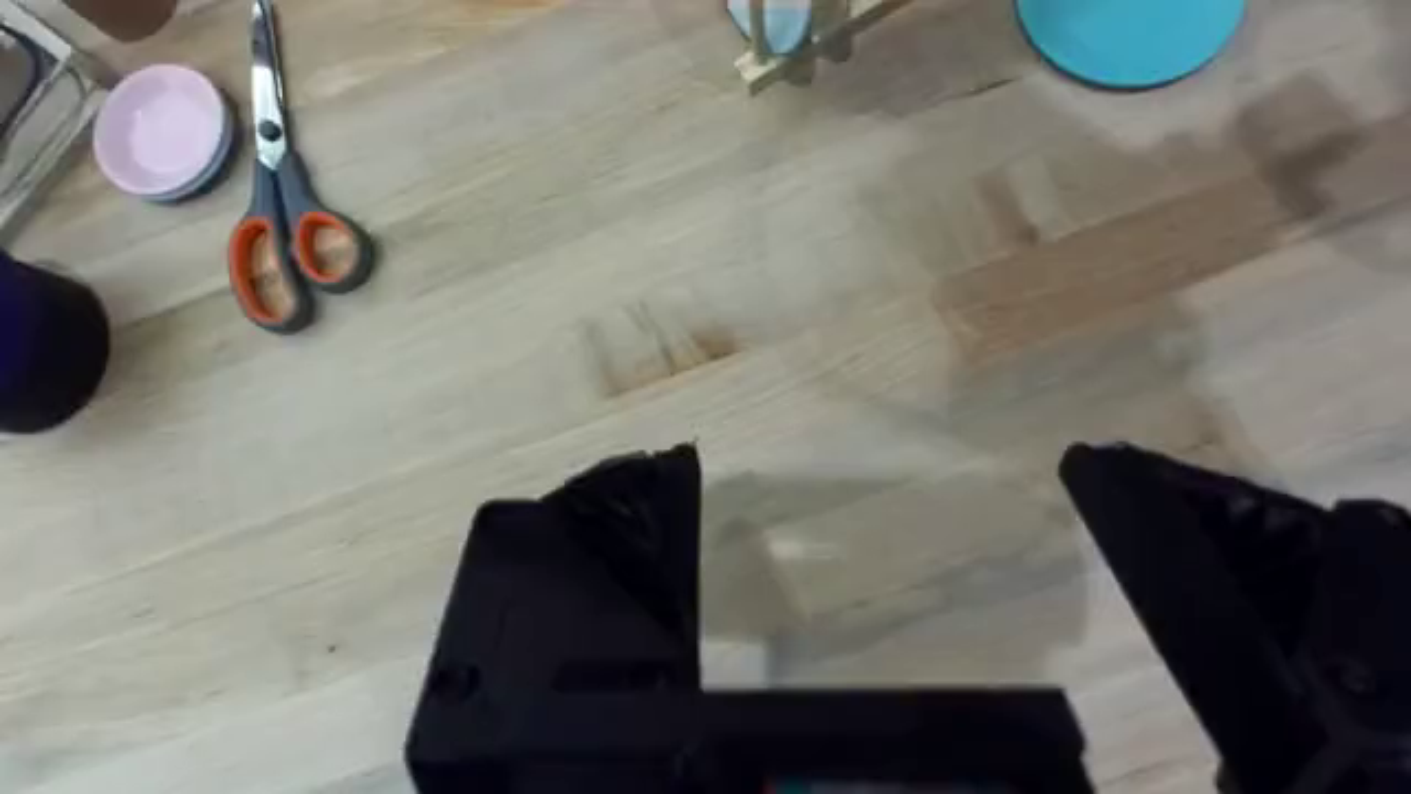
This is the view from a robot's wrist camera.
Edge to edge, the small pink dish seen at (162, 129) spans 8.5 cm.
